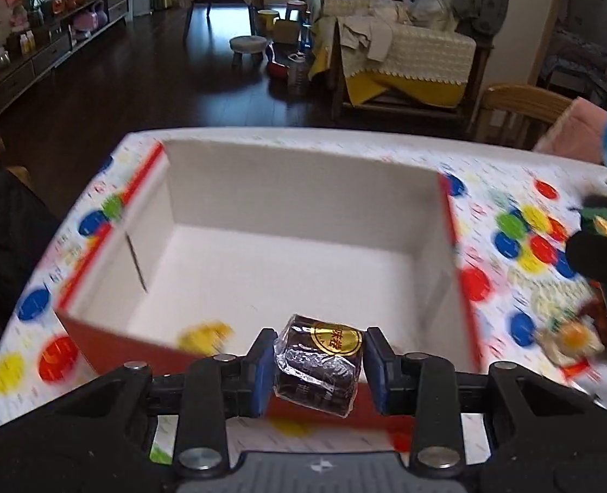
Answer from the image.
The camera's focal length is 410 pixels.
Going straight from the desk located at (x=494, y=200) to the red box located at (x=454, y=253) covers 27.6 cm.
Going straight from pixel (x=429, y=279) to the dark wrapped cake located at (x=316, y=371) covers 25.9 cm.
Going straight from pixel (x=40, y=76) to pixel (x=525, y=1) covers 303.4 cm.
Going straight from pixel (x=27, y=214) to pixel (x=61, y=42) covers 274.3 cm.
